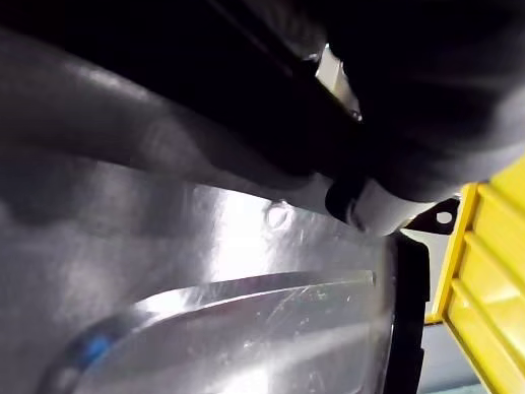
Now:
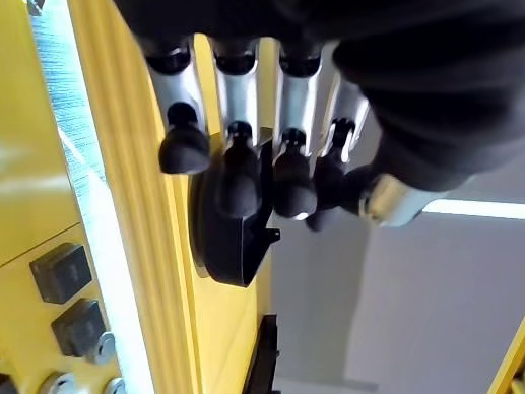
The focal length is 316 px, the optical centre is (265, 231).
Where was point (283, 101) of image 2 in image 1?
moved
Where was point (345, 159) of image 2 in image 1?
moved
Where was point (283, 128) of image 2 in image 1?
moved
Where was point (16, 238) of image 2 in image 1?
out of view
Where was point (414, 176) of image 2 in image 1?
on the gripper
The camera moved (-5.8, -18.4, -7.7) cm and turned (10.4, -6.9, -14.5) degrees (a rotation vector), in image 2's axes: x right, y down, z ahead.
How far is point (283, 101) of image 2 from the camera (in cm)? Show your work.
In image 1: it moved, so can't triangulate
Estimated depth ≈ 11.7 cm
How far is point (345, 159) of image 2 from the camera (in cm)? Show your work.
In image 1: it moved, so can't triangulate
Estimated depth ≈ 13.2 cm
